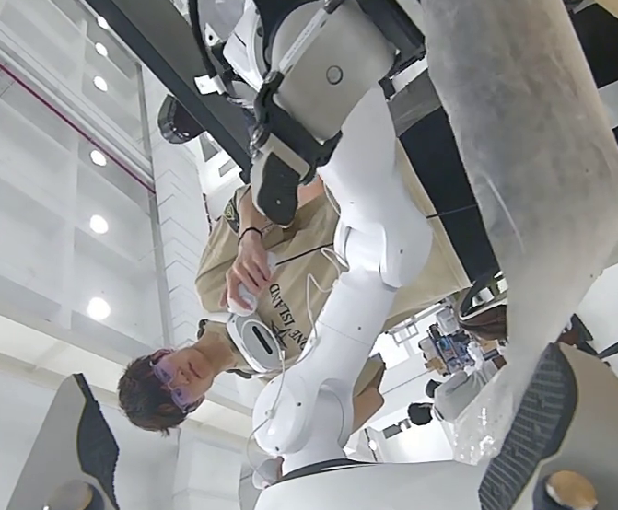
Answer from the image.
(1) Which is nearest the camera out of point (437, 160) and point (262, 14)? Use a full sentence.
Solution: When point (437, 160) and point (262, 14) are compared by distance to the camera, the closer is point (262, 14).
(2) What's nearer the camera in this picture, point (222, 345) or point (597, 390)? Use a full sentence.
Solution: Of the two, point (222, 345) and point (597, 390), the one nearest the camera is point (597, 390).
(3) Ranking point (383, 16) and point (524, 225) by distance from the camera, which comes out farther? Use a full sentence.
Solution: Of point (383, 16) and point (524, 225), the one sitting further away is point (383, 16).
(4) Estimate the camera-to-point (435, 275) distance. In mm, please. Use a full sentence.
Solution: Looking through the camera, point (435, 275) is about 869 mm away.
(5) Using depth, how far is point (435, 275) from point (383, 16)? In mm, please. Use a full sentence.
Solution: The vector from point (435, 275) to point (383, 16) has a length of 704 mm.
